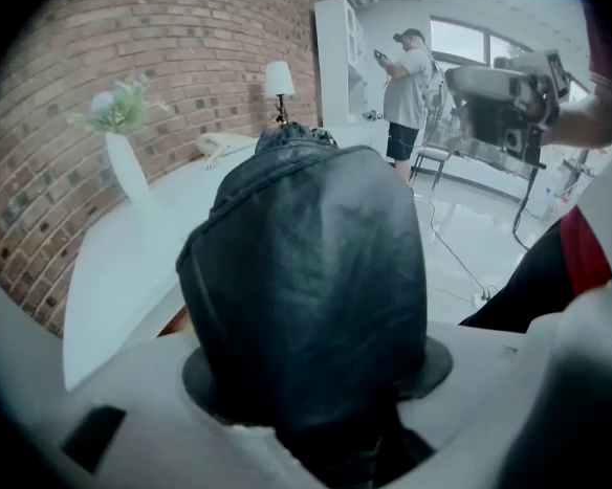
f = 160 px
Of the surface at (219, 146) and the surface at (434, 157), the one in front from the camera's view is the surface at (219, 146).
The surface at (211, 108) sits 21 in from the camera.
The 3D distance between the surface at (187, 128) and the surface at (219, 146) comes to 10 in.
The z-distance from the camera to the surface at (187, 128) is 19 in.
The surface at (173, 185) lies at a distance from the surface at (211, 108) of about 20 in.
